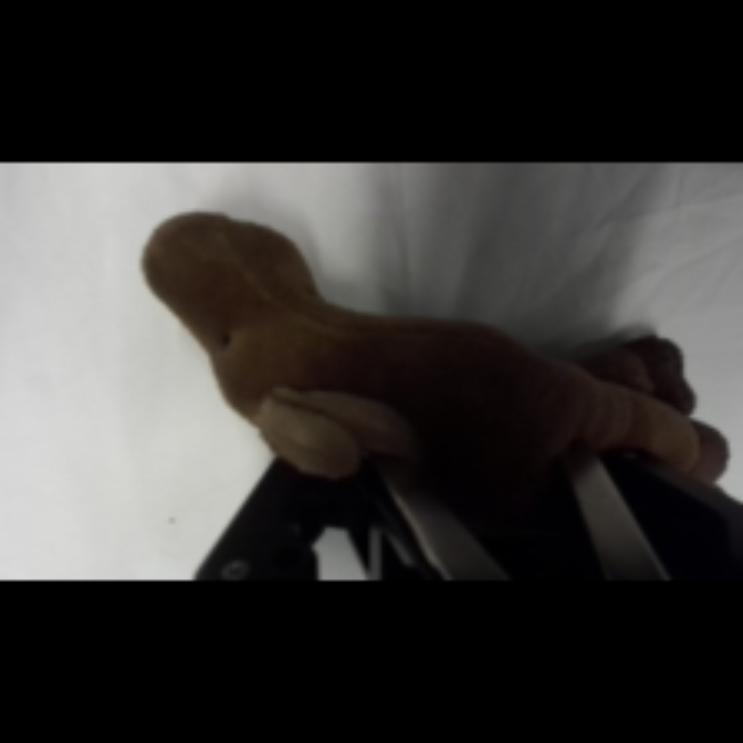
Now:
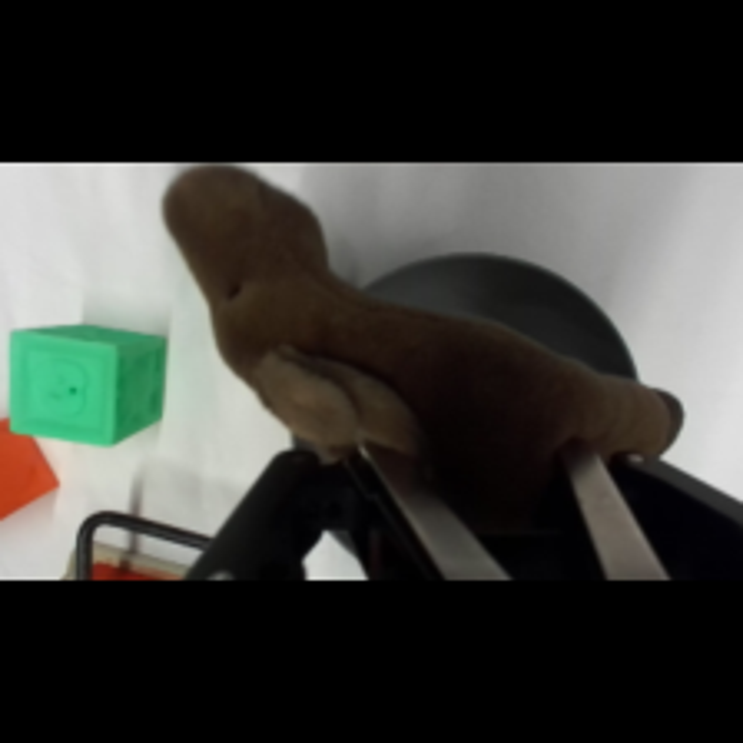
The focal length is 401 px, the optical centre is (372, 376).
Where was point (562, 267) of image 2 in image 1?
out of view
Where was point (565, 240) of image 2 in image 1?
out of view
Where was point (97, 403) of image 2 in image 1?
out of view
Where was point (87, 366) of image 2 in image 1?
out of view
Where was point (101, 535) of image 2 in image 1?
out of view
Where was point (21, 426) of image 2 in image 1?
out of view
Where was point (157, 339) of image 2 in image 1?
out of view
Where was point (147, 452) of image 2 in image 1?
out of view
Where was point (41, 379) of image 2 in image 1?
out of view
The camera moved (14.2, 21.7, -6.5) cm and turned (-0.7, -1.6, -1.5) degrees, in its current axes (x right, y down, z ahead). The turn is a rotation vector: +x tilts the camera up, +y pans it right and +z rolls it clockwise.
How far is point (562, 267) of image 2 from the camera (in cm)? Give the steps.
Same point in image 1: out of view, so can't triangulate
Estimated depth ~ 24.3 cm
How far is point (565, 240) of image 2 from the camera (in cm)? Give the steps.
Same point in image 1: out of view, so can't triangulate
Estimated depth ~ 24.0 cm
